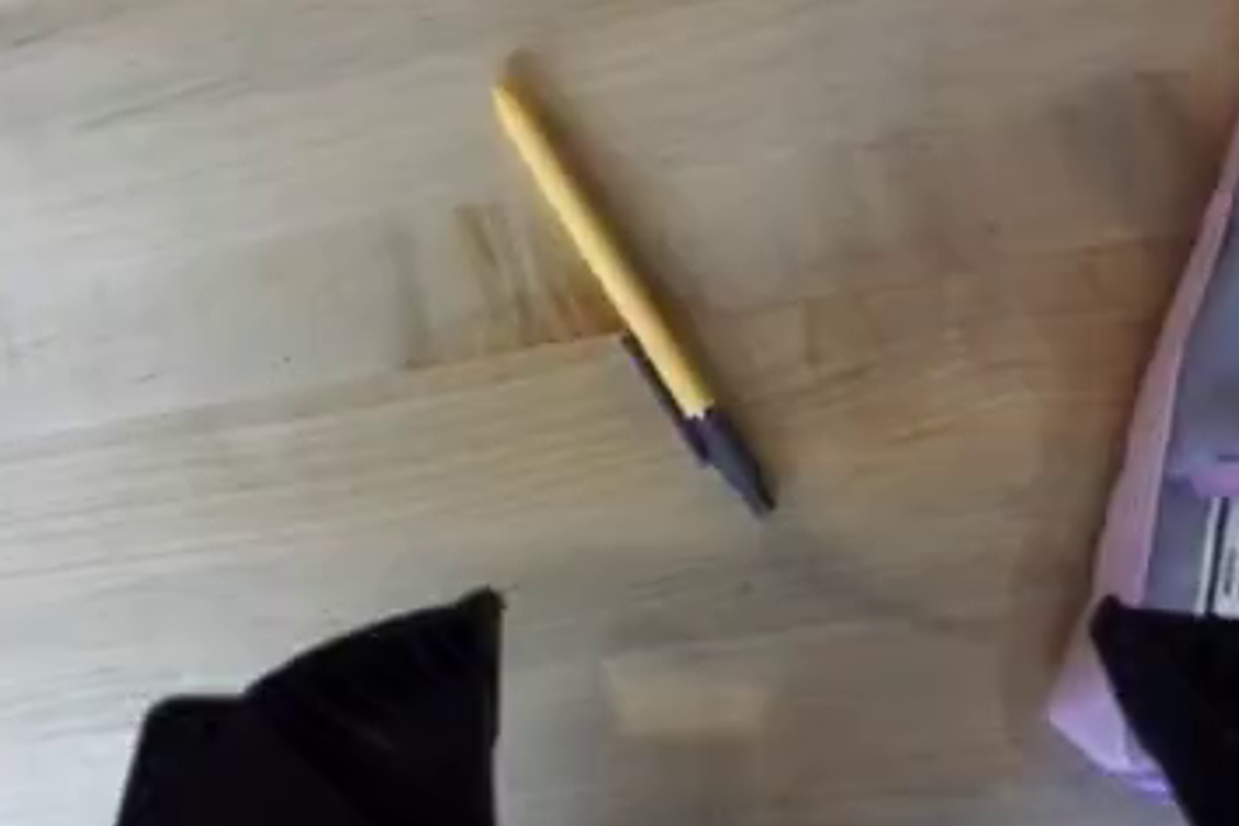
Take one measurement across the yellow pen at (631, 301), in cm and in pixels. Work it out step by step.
Real span ~ 14.6 cm
Edge pixels: (498, 82), (760, 513)
Span in the image = sqrt((760 - 498)**2 + (513 - 82)**2) = 504 px
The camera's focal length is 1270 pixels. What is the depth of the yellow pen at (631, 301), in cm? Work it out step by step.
Distance = focal length * real span / span in the image = 1270 * 14.6 / 504 = 36.8 cm
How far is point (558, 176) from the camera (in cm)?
36.6
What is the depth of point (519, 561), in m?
0.369
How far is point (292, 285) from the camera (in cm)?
38.3
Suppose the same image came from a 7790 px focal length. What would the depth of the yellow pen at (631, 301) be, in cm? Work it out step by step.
Distance = focal length * real span / span in the image = 7790 * 14.6 / 504 = 225.7 cm
